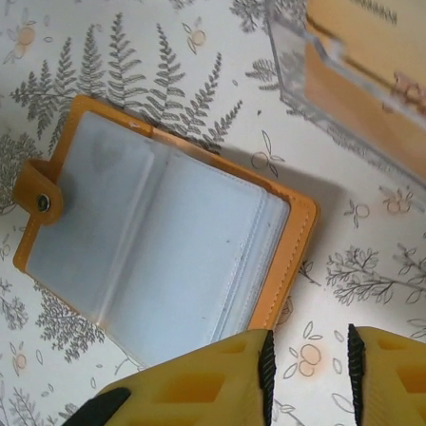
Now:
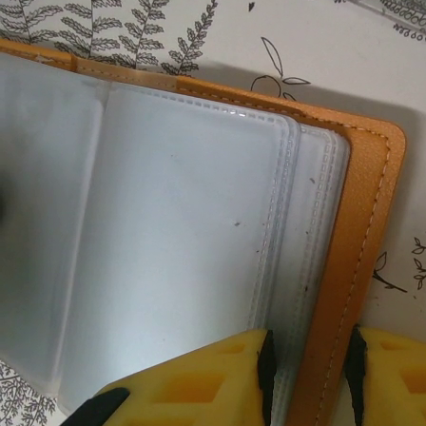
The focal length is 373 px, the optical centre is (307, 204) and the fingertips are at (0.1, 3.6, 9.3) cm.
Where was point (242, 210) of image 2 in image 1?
[231, 235]
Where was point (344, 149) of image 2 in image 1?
[287, 210]
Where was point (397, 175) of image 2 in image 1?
[310, 228]
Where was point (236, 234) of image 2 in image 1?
[226, 247]
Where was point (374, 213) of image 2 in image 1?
[296, 247]
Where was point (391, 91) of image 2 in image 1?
[326, 173]
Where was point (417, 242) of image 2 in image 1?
[330, 257]
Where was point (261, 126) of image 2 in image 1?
[248, 191]
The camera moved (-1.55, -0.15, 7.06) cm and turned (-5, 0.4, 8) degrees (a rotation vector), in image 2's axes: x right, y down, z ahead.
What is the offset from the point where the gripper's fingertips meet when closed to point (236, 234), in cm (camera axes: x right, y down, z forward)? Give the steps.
Same point in image 1: (226, 247)
Lens distortion: small
Without the rotation = (226, 247) rotated by (5, -0.4, -8) degrees = (228, 225)
Parallax in y = 225 - 234 = -9 px, too small to triangulate
Depth ~ 8.9 cm
Right of the camera = (x - centre x) * depth / focal length = (236 - 307) * 8.9 / 373 = -1.7 cm
Down from the camera = (y - centre y) * depth / focal length = (234 - 204) * 8.9 / 373 = 0.7 cm
From the fingertips = (right, down, depth) - fingertips = (-1.7, 0.7, 8.9) - (0.1, 3.6, 9.3) = (-1.8, -2.9, -0.4) cm
Would closing now pinch that exact spot? no
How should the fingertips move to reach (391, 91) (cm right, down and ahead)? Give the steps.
Same point in image 1: (326, 173)
Lens distortion: small
Without the rotation = (326, 173) rotated by (5, -0.4, -8) degrees = (317, 138)
Parallax in x = 317 - 391 = -74 px
Pixels from centre = 317 - 307 = 10 px
Depth = (focal length * move right - pixels from centre * move ahead) / parallax = (373 * (-1.55) - 10 * 7.06) / (-74) = (-578.15 - 70.6) / (-74) = -648.75 / (-74) = 8.8 cm
Right of the camera = (x - centre x) * depth / focal length = (391 - 307) * 8.8 / 373 = 2.0 cm
Down from the camera = (y - centre y) * depth / focal length = (91 - 204) * 8.8 / 373 = -2.7 cm
From the fingertips = (right, down, depth) - fingertips = (2.0, -2.7, 8.8) - (0.1, 3.6, 9.3) = (1.9, -6.3, -0.5) cm
Would closing now pinch that exact spot? no
